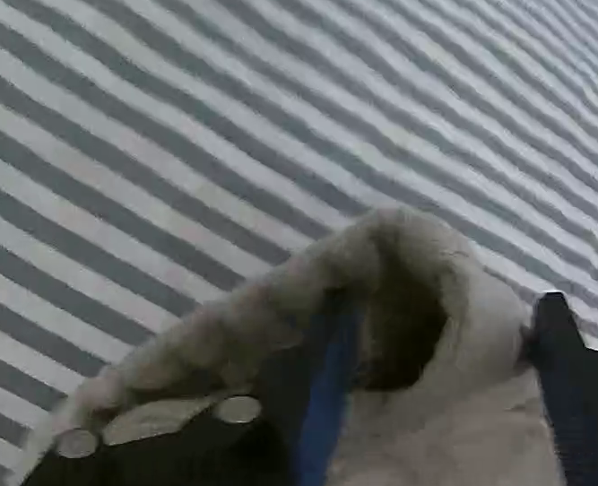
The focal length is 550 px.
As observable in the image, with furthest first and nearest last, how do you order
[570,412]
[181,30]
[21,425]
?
1. [181,30]
2. [21,425]
3. [570,412]

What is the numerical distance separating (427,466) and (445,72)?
7.77 inches

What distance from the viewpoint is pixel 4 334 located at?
0.178 metres

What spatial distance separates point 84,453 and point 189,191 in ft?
0.485

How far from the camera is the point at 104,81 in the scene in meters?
0.207

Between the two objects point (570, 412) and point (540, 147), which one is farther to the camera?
point (540, 147)

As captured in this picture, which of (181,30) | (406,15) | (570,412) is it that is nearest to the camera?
(570,412)

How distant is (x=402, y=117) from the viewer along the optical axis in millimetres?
259

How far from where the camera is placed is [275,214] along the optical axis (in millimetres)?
226

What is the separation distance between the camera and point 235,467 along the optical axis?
0.239 feet

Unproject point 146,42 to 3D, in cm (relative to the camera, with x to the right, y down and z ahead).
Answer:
(-6.7, -8.0, 21.5)

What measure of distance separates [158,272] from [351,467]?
10.3cm

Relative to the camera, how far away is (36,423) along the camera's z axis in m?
0.176

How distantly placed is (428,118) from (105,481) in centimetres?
23.6

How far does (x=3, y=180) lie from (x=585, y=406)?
197mm

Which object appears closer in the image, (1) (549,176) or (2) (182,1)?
(2) (182,1)

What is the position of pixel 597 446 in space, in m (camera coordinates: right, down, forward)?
(0.040, 0.031, 0.067)

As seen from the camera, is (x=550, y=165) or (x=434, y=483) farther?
(x=550, y=165)

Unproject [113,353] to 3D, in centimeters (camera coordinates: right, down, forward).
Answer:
(-6.9, 4.1, 19.2)

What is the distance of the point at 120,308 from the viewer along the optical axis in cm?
19.6

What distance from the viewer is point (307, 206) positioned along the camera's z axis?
23.2 centimetres

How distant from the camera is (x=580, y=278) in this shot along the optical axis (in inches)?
11.35

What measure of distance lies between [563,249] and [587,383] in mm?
233
